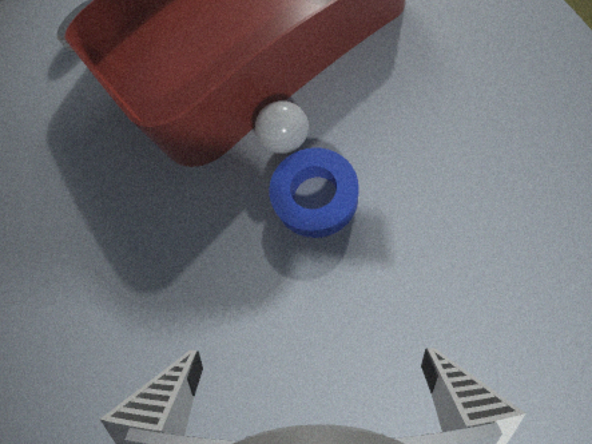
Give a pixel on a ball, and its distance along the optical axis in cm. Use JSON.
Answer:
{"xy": [281, 127], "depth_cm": 23.0}

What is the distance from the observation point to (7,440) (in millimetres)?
230

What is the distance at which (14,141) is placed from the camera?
0.351 metres

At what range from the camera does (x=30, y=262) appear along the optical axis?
0.931 feet

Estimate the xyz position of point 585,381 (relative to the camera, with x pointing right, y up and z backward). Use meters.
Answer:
(0.220, -0.117, -0.171)

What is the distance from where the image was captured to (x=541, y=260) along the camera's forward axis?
206mm

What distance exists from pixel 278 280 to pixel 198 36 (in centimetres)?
27.5

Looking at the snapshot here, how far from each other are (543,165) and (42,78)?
0.623 m

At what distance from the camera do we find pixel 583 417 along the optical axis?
0.162 meters

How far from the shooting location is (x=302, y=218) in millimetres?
225

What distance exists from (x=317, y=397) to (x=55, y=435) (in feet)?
0.866

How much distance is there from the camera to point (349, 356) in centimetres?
21.2

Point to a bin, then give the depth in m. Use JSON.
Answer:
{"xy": [229, 18], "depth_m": 0.326}

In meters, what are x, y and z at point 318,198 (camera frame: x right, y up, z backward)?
(0.017, 0.017, -0.248)

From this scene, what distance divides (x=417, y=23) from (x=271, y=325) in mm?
310

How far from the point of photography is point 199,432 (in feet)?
0.691
